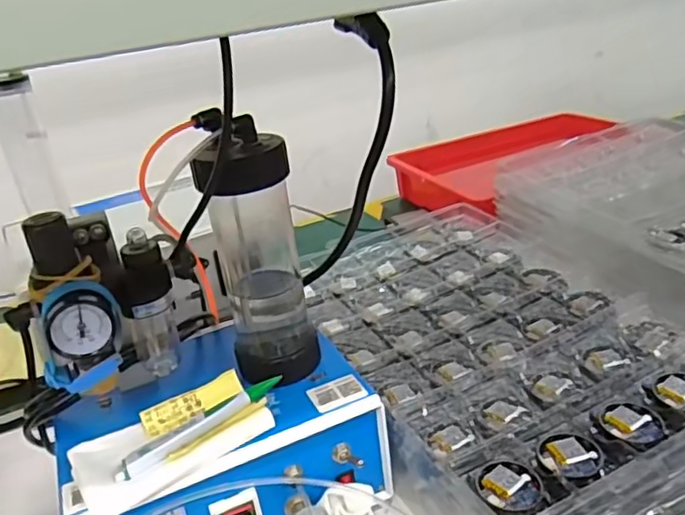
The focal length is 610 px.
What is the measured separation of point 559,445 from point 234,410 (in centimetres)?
23.8

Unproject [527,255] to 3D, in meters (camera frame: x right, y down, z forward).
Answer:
(0.218, -0.003, 0.731)

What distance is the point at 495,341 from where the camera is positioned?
1.949ft

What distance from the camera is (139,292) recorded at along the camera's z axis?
1.402 feet

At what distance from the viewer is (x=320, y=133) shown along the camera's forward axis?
217.9 cm

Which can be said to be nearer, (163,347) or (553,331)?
(163,347)

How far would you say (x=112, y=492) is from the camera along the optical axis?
0.39 meters

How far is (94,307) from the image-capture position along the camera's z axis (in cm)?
38.9

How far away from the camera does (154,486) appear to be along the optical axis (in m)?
0.40

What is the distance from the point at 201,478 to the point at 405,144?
2038 mm

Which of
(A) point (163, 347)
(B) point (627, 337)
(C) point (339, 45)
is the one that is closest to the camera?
(A) point (163, 347)

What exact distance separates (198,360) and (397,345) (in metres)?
0.20

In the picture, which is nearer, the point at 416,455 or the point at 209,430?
the point at 209,430

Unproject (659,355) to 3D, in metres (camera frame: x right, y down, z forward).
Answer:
(0.279, 0.086, 0.546)

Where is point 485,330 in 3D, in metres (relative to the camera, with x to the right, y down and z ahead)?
(0.141, 0.072, 0.611)

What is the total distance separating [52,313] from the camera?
37.9 cm

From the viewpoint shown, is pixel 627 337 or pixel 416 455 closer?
pixel 416 455

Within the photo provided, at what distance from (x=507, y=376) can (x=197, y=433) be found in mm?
275

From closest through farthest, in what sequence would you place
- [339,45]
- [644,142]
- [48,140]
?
1. [48,140]
2. [644,142]
3. [339,45]

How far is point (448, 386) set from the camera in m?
0.55

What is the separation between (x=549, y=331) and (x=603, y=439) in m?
0.15

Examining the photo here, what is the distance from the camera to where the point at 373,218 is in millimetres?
1084

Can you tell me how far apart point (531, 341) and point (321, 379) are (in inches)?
8.79
